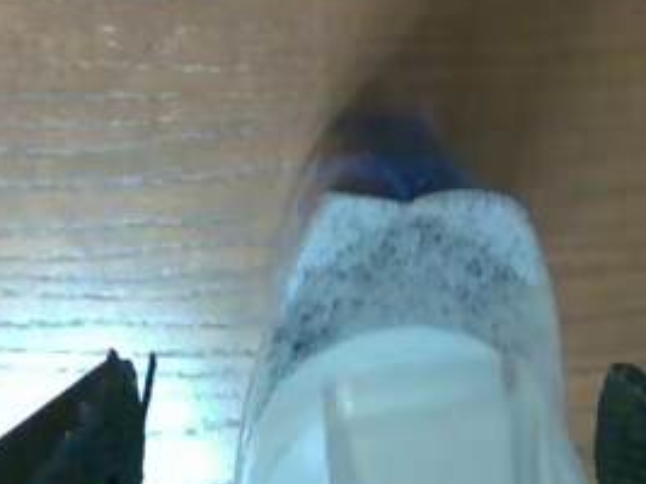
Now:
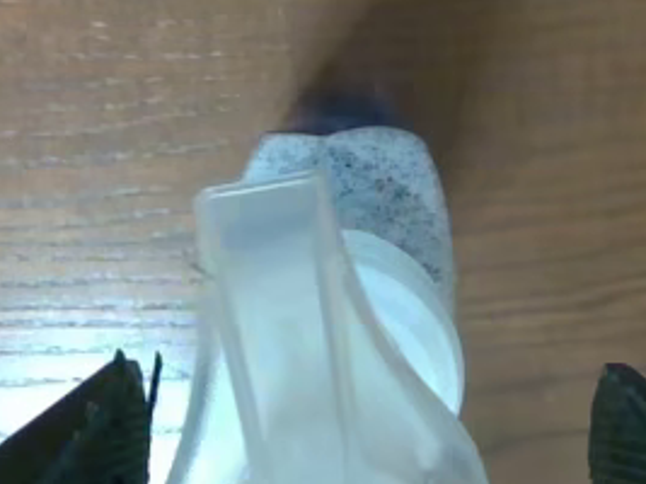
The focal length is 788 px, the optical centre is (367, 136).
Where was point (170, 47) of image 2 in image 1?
[190, 57]
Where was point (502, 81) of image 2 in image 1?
[567, 110]
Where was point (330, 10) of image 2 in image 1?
[375, 22]
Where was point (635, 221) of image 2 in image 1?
out of view
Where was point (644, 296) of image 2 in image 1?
out of view
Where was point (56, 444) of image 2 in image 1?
on the gripper
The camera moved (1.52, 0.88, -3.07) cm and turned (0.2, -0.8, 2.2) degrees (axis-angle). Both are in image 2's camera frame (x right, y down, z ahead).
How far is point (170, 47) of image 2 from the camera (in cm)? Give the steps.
Match in image 1: (190, 57)
Lens distortion: small
Without the rotation = (190, 57) rotated by (-0.2, 0.8, -2.2) degrees = (199, 67)
Parallax in x = 199 − 170 = 29 px
Pixels from centre = 199 − 367 = -168 px
Depth = (focal length × move right − pixels from centre × move ahead) ÷ parallax = (788 × 1.52 − (-168) × (-3.07)) ÷ 29 = (1197.76 − 515.76) ÷ 29 = 682 ÷ 29 = 23.5 cm
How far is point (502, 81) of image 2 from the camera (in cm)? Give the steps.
Match in image 1: (567, 110)
Lens distortion: small
Without the rotation = (567, 110) rotated by (-0.2, 0.8, -2.2) degrees = (578, 105)
Parallax in x = 578 − 502 = 76 px
Pixels from centre = 578 − 367 = 211 px
Depth = (focal length × move right − pixels from centre × move ahead) ÷ parallax = (788 × 1.52 − 211 × (-3.07)) ÷ 76 = (1197.76 − (-647.77)) ÷ 76 = 1845.53 ÷ 76 = 24.3 cm
